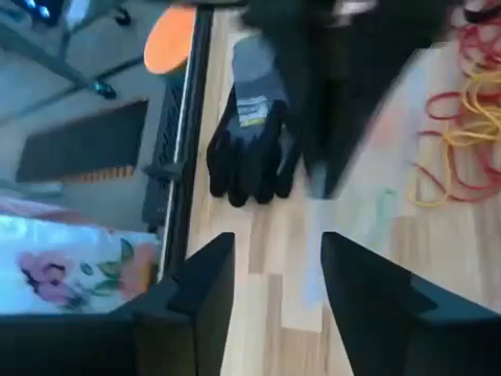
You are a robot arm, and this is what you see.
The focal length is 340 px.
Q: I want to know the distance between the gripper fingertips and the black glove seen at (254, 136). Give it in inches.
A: 12.0
